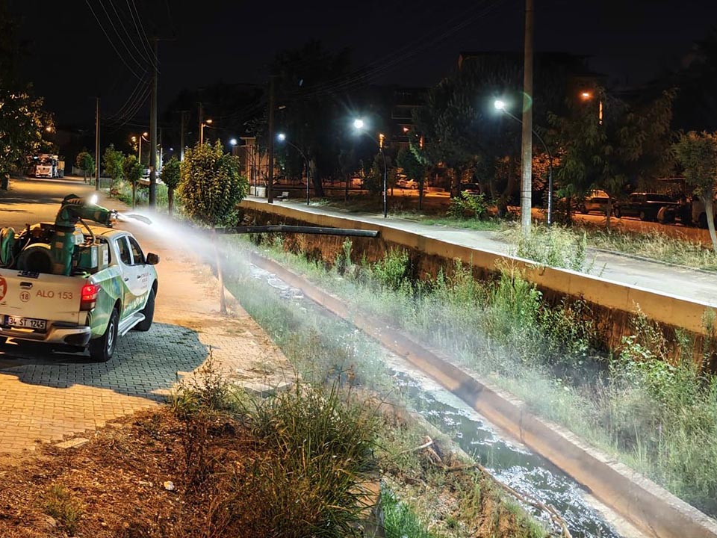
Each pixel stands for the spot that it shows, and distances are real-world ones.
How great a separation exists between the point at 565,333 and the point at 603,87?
23099mm

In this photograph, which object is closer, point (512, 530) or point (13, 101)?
point (512, 530)

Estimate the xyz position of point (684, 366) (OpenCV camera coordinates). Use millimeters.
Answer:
(3563, 1067, 9498)

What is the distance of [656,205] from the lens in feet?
149

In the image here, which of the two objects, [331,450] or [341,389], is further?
[341,389]

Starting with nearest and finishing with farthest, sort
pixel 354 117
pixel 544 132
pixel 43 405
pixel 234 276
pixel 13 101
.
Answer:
pixel 43 405, pixel 234 276, pixel 544 132, pixel 13 101, pixel 354 117

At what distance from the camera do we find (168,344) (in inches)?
460

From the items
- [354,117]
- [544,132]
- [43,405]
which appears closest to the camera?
[43,405]

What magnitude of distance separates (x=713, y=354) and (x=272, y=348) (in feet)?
18.8

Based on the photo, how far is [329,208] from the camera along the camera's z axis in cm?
5728

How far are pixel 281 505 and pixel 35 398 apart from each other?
4.11 metres

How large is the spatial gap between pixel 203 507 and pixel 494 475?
358cm

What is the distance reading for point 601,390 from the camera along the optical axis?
10377 millimetres

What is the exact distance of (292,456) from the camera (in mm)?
6231

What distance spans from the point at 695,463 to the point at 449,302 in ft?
25.1

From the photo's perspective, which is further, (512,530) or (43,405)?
(43,405)

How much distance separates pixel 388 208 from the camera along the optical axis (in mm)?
54193

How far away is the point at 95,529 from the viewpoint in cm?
509

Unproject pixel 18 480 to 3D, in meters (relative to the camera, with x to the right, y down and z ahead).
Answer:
(-2.35, 1.46, 5.79)

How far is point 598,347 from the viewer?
39.3 ft

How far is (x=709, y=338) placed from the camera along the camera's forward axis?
9789 mm

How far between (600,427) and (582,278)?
12.8 ft

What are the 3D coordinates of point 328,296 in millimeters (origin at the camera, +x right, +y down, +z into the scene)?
(-657, 589, 18426)
